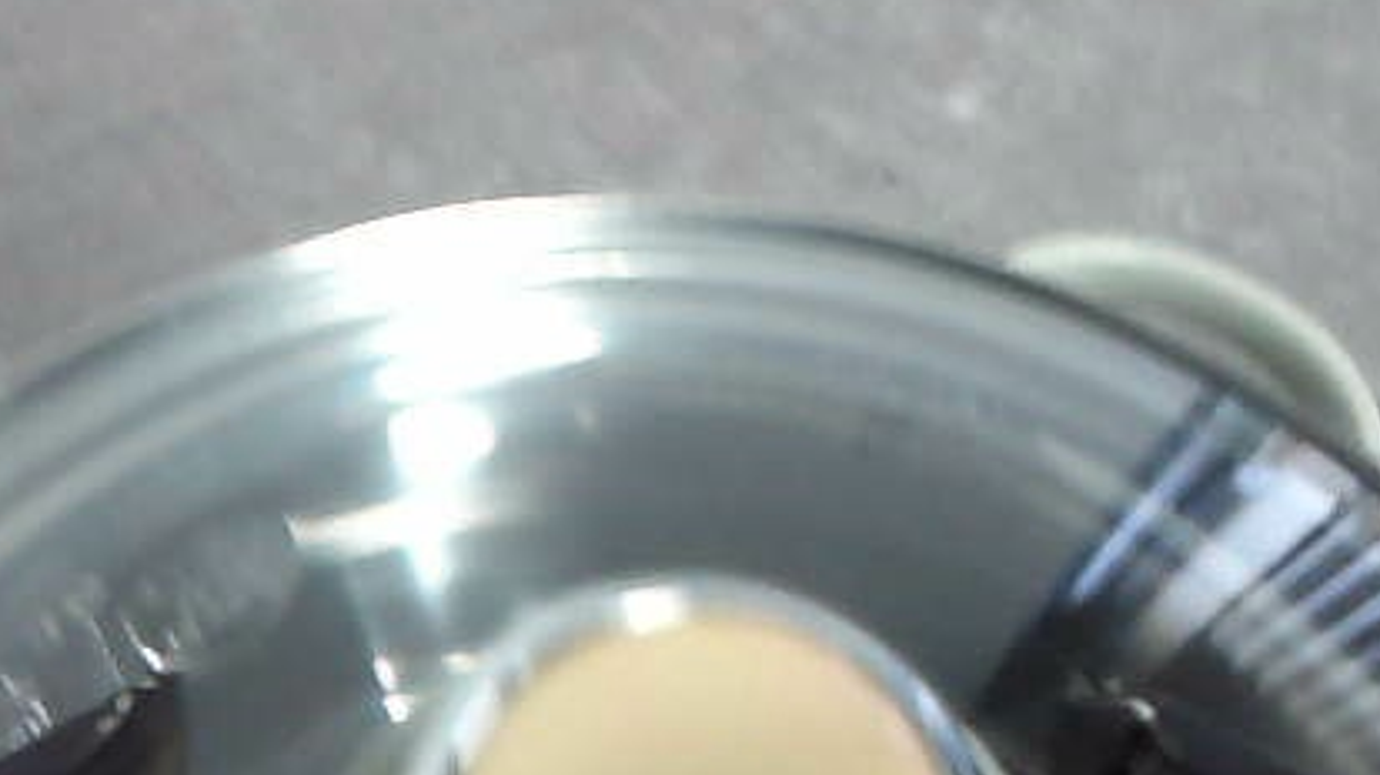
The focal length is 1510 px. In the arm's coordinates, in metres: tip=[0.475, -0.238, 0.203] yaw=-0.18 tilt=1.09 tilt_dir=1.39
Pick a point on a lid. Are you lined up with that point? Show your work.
Lid: at (292, 492)
Spot straight below the gripper: (625, 716)
Error right in the picture: about -0.050 m
Error up in the picture: about 0.072 m
Picture right, in the arm's axes = (cos(yaw), sin(yaw)) = (cos(-0.18), sin(-0.18)) = (0.984, -0.179)
Picture up, in the arm's axes = (-sin(yaw), cos(yaw)) = (0.179, 0.984)
Move = error right * picture right + error up * picture up = -0.050 * (0.984, -0.179) + 0.072 * (0.179, 0.984) = (-0.036, 0.080) m
Goal = tip + move = (0.475, -0.238) + (-0.036, 0.080) = (0.439, -0.158) m
Distance to move = sqrt((-0.036)^2 + 0.080^2) = 0.088 m
Lined up (within 0.02 m)? 0.088 >= 0.02, so no
